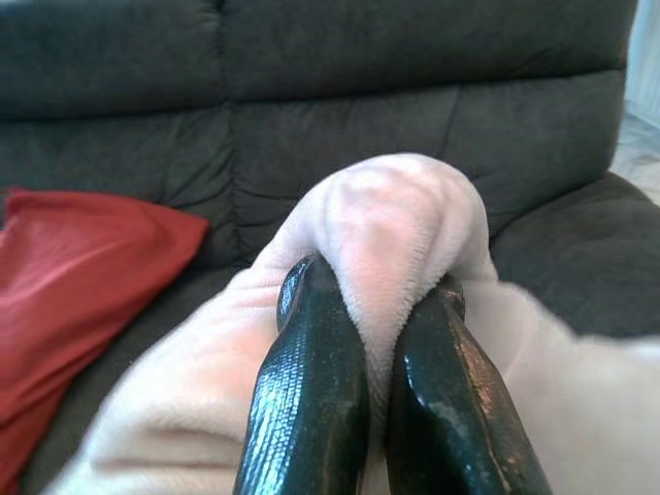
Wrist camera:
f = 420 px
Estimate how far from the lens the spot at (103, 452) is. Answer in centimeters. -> 8.5 cm
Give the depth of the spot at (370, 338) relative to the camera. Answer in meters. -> 0.063 m
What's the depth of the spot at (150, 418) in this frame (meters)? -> 0.081 m
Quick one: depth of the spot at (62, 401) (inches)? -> 21.7 in
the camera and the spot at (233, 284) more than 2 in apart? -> Yep
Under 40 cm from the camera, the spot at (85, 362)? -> Nope
